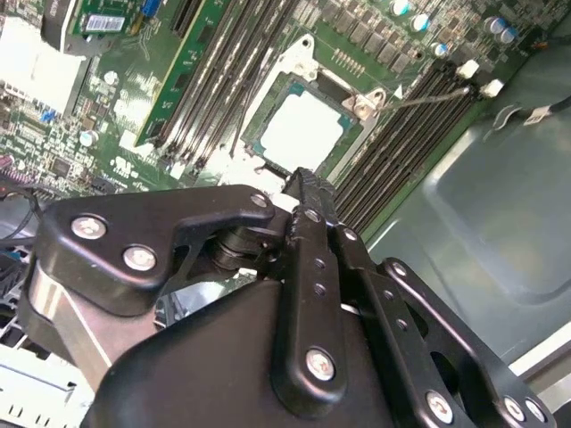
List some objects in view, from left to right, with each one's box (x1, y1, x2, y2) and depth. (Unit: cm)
- green motherboard: [0, 0, 569, 195], 22.1 cm
- silver capacitor: [79, 130, 99, 147], 23.4 cm
- black RAM slot: [335, 63, 477, 233], 24.0 cm
- silver capacitor: [410, 13, 430, 32], 19.8 cm
- silver capacitor: [431, 43, 449, 58], 20.4 cm
- silver capacitor: [484, 16, 508, 35], 19.9 cm
- silver capacitor: [495, 28, 518, 45], 20.0 cm
- black cable: [550, 95, 571, 113], 17.5 cm

